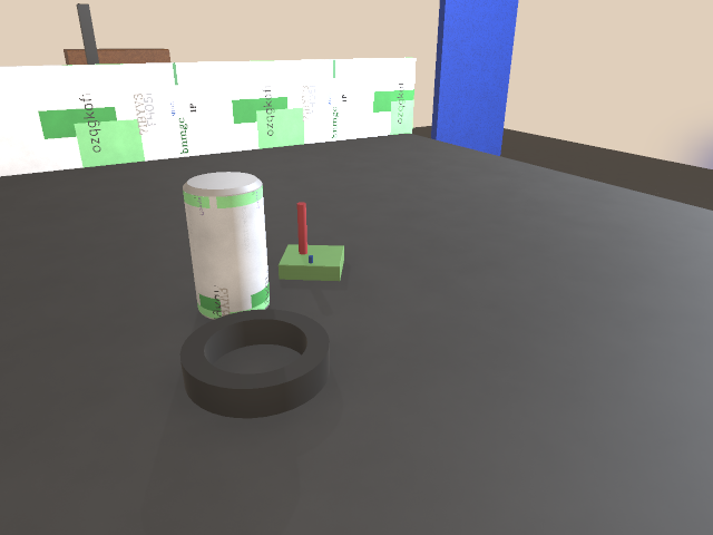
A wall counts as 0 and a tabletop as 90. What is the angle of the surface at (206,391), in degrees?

about 0°

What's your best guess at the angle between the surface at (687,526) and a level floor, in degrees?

about 0°

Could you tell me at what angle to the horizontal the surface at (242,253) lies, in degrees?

about 90°

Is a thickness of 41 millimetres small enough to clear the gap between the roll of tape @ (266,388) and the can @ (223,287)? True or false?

false

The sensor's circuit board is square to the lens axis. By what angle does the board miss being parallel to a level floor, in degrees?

about 66°

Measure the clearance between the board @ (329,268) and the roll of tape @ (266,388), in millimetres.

about 109 millimetres

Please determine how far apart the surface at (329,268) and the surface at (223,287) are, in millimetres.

about 128 millimetres

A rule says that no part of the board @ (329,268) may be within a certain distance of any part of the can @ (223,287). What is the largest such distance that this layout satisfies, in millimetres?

about 37 millimetres

